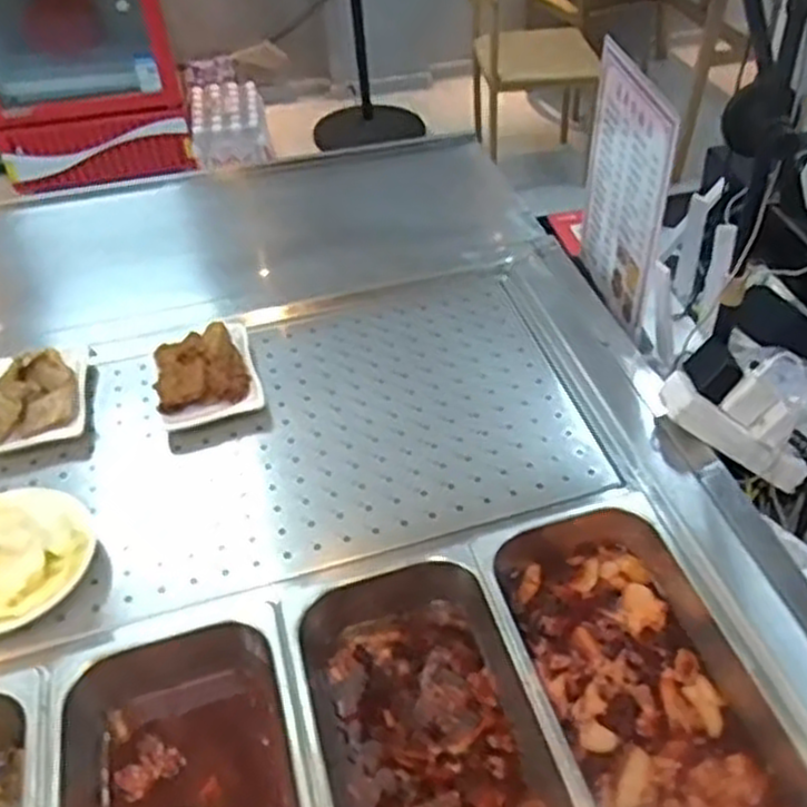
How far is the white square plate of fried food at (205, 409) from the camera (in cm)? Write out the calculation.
Endpoints: (159, 416), (262, 389)
Real size ≈ 10.9 cm
Size in the image = √((262 - 159)² + (416 - 389)²) = 106 px
Focal length ≈ 870 px
Distance = focal length × real size / size in the image = 870 × 10.9 / 106 = 89.5 cm
